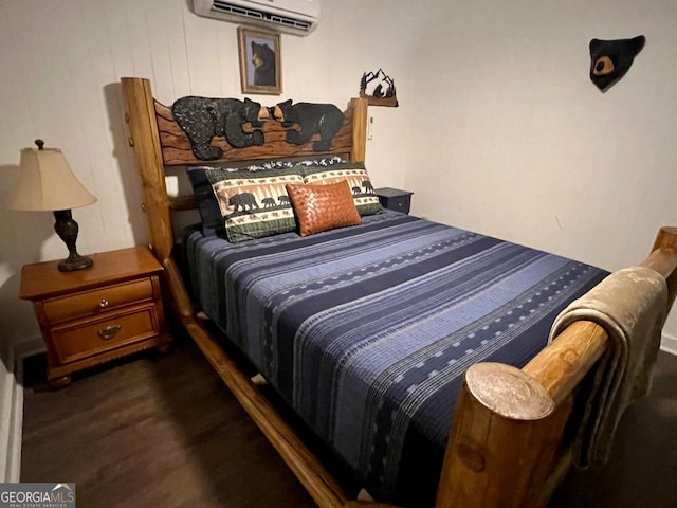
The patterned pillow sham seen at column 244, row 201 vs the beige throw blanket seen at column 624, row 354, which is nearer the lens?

The beige throw blanket is nearer.

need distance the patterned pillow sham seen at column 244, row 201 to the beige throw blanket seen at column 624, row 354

~1.77 metres

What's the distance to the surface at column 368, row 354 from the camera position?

1.32 metres from the camera.

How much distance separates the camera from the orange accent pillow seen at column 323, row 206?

It's roughly 2.36 metres from the lens.

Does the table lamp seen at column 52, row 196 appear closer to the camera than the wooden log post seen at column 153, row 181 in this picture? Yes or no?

yes

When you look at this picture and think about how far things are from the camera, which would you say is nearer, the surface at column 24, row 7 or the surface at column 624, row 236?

That's the surface at column 24, row 7.

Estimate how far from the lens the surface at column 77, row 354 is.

2.07 metres or so.

